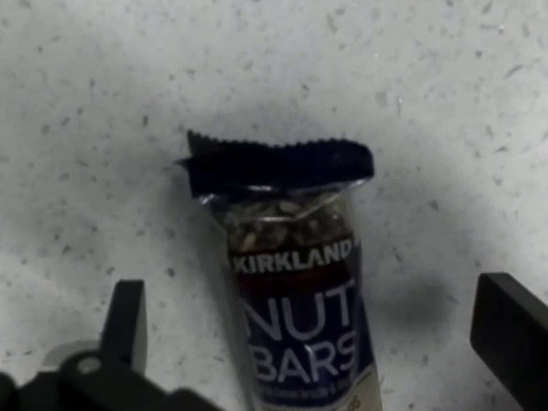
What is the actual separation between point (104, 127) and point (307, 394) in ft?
0.288

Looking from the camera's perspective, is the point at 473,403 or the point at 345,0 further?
the point at 473,403

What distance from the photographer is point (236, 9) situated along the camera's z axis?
0.150 m

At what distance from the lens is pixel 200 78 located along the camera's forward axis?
15.4 centimetres

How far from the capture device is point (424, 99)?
15.9 cm

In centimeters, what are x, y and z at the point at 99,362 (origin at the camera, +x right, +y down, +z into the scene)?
(-3.2, 2.9, 10.7)

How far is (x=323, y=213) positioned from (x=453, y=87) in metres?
0.045

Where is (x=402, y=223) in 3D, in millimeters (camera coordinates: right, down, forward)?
(34, 5, 169)

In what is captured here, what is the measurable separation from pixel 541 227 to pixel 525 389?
0.048 meters

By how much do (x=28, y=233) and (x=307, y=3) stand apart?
0.096 m

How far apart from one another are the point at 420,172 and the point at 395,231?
17 millimetres

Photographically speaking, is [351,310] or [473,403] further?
[473,403]

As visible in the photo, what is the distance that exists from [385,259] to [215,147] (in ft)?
0.192

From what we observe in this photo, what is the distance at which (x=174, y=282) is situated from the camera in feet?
0.560

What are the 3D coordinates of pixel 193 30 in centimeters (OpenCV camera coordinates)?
(-2.0, -4.3, 15.1)

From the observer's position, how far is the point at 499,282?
0.155 metres

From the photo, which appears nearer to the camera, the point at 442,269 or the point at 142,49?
the point at 142,49

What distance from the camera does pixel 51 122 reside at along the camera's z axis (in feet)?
0.510

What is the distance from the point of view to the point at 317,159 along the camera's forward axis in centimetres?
14.4

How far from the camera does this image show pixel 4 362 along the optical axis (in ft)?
0.578

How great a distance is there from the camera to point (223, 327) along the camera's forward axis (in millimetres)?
176
